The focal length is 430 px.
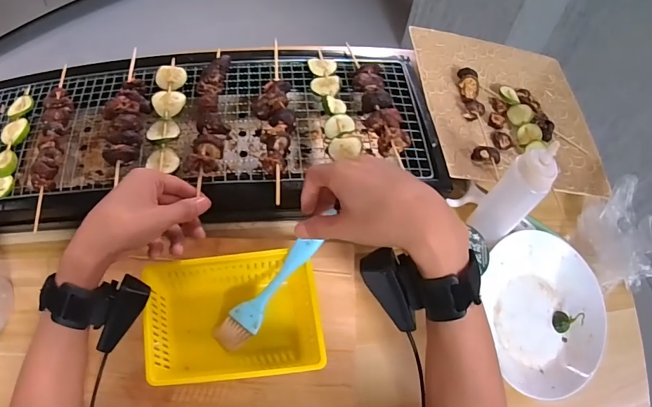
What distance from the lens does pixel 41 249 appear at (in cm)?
44.3

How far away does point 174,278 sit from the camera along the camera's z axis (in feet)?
1.36

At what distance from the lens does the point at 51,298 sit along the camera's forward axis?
0.28 meters

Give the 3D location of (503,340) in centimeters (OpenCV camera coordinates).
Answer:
(21.7, 15.2, 46.4)

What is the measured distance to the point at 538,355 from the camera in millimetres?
462

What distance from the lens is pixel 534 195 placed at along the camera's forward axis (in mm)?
417

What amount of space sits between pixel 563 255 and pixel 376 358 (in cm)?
29.1

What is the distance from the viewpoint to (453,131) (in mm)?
568

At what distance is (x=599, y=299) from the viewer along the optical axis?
47.7 centimetres

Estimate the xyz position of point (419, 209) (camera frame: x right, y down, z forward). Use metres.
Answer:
(0.064, 0.003, 0.295)

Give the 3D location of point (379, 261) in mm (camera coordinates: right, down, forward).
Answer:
(42, 44, 333)

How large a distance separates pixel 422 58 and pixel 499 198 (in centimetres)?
27.9

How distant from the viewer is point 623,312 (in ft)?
1.64

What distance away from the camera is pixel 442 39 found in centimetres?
66.5
